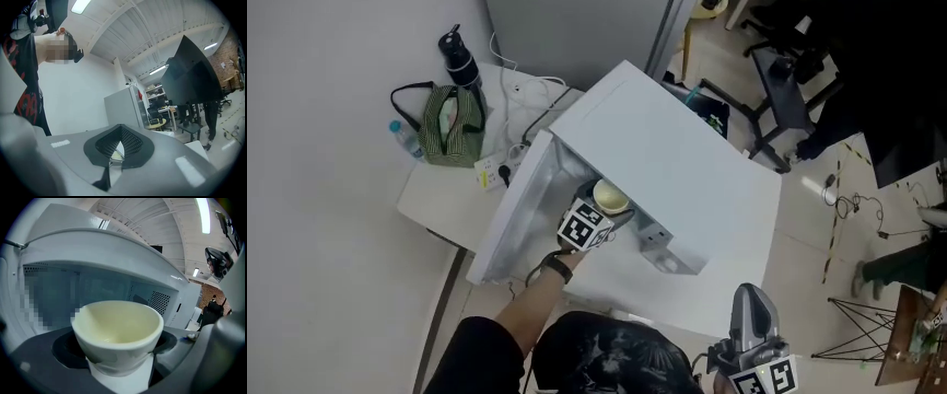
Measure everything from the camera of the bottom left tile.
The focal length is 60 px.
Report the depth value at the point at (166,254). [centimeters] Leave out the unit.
218

